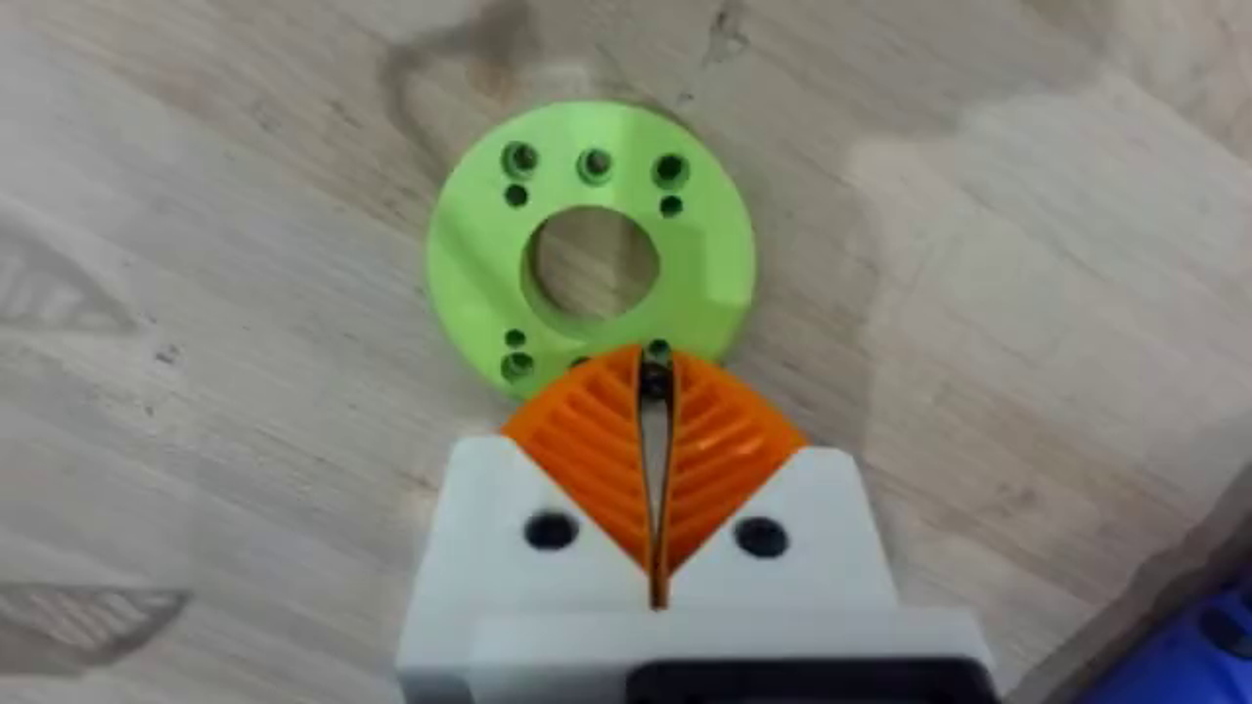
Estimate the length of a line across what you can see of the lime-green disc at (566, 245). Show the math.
Actual size ≈ 9.1 cm
Edge pixels: (429, 272), (746, 210)
Size in pixels = √((746 − 429)² + (272 − 210)²) = 323 px
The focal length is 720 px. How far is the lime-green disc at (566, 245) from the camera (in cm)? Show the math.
Distance from the camera = focal length × actual size ÷ size in pixels = 720 × 9.1 ÷ 323 = 20.3 cm
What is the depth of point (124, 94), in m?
0.191
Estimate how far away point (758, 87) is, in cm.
19.7
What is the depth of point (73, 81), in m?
0.189
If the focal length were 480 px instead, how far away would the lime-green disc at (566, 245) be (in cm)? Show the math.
Distance from the camera = focal length × actual size ÷ size in pixels = 480 × 9.1 ÷ 323 = 13.5 cm
